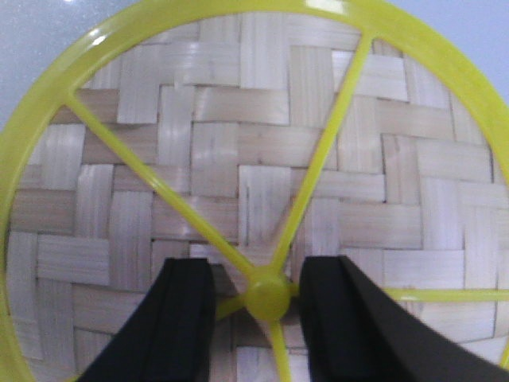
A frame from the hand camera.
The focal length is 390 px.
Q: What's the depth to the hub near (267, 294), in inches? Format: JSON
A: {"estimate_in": 4.5}
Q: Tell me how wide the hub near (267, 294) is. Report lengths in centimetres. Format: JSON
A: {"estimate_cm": 1.3}
